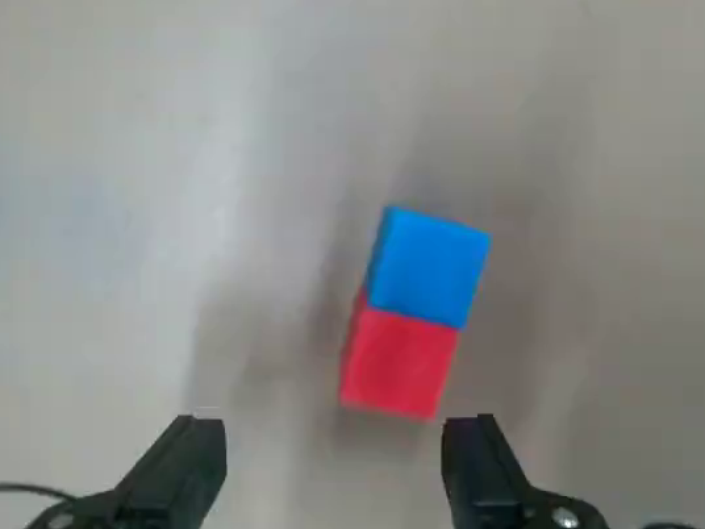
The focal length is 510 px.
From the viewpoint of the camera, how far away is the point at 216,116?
0.197 meters

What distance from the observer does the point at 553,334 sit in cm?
21.4

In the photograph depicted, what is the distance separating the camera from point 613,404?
0.719ft

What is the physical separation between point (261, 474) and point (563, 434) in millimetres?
132

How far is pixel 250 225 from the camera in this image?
0.203 meters

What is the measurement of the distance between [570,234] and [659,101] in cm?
6.6

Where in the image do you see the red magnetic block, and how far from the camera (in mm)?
(396, 358), 176 mm

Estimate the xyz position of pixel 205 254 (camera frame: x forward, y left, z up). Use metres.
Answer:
(0.203, 0.058, 0.004)

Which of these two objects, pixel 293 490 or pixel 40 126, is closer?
pixel 40 126

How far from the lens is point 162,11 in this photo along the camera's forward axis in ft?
0.630

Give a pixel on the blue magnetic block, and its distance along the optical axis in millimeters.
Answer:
[429, 266], 172 millimeters

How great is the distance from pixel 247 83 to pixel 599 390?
0.195 meters

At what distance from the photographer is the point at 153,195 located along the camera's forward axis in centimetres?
20.0

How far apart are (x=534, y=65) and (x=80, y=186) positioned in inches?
7.25

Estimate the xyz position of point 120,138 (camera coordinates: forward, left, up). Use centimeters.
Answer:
(19.7, 8.9, 4.8)

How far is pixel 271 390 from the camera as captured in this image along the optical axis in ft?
0.693

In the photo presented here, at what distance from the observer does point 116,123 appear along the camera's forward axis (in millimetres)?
196
